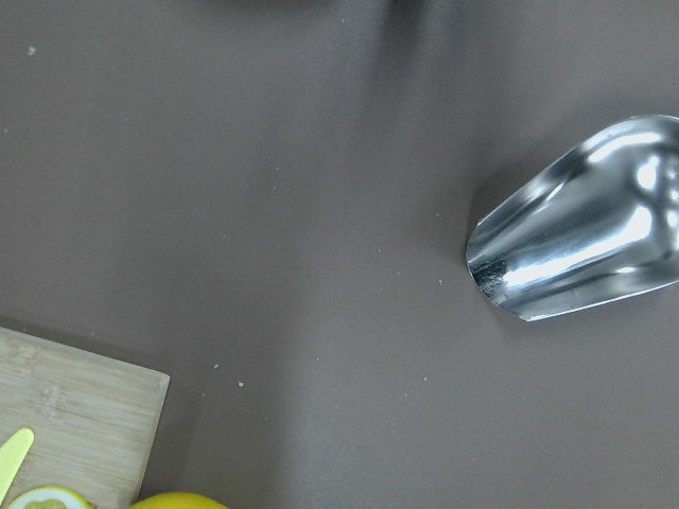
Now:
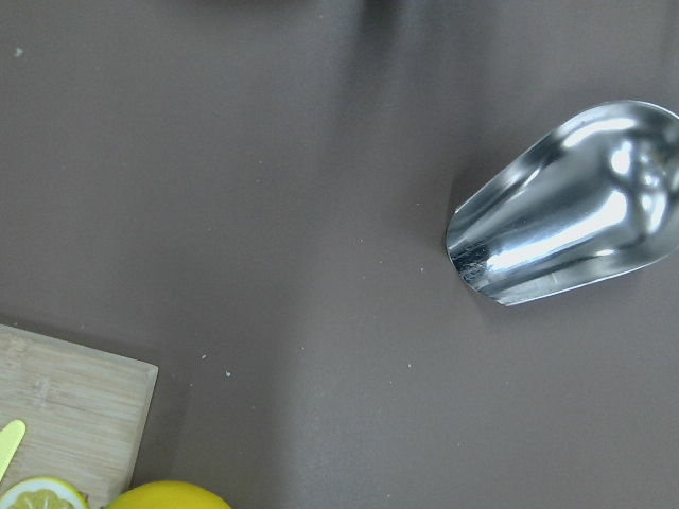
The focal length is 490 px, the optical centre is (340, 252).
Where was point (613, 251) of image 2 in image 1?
[638, 268]
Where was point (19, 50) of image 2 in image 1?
[32, 49]
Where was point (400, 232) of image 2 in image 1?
[419, 243]
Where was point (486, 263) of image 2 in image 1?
[505, 277]
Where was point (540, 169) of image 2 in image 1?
[564, 183]
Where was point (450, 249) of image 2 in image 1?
[470, 263]
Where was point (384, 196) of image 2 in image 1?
[403, 206]
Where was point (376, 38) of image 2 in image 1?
[398, 44]
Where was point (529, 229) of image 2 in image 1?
[552, 244]
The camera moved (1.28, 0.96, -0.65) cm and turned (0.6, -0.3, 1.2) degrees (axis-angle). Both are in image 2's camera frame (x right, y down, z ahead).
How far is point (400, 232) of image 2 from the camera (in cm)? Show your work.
Same point in image 1: (419, 243)
Lens distortion: small
Without the rotation = (419, 243) rotated by (-0.6, 0.3, -1.2) degrees = (421, 246)
Parallax in x = 421 - 400 = 21 px
Pixels from centre = 421 - 340 = 81 px
Depth = (focal length * move right - pixels from centre * move ahead) / parallax = (490 * 1.28 - 81 * (-0.65)) / 21 = (627.2 - (-52.65)) / 21 = 679.85 / 21 = 32.4 cm
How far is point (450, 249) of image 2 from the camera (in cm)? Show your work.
Same point in image 1: (470, 263)
Lens distortion: small
Without the rotation = (470, 263) rotated by (-0.6, 0.3, -1.2) degrees = (473, 265)
Parallax in x = 473 - 450 = 23 px
Pixels from centre = 473 - 340 = 133 px
Depth = (focal length * move right - pixels from centre * move ahead) / parallax = (490 * 1.28 - 133 * (-0.65)) / 23 = (627.2 - (-86.45)) / 23 = 713.65 / 23 = 31.0 cm
